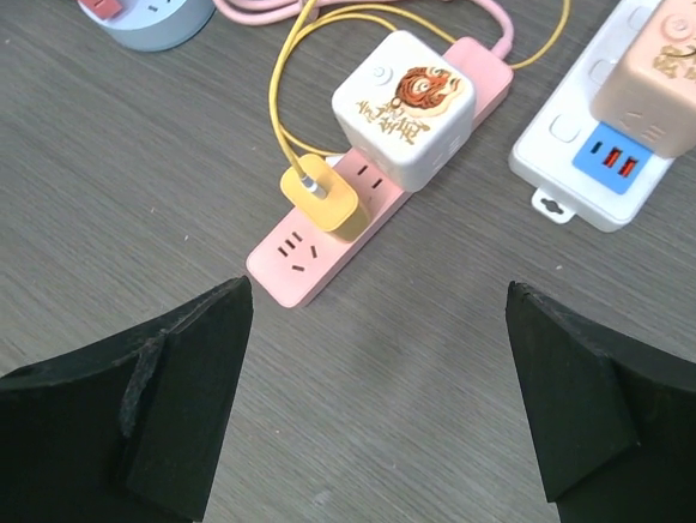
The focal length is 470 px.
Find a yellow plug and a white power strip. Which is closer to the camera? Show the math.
Yellow plug: pixel (339, 215), depth: about 24.0 cm
White power strip: pixel (557, 133), depth: about 27.1 cm
Compare the depths: 24.0 < 27.1
Closer to the camera: yellow plug
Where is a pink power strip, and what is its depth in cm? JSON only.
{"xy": [294, 263], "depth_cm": 28.3}
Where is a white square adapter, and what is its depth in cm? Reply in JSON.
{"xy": [403, 109], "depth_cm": 22.9}
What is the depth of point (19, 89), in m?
0.366
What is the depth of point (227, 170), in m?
0.330
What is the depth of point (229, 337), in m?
0.129
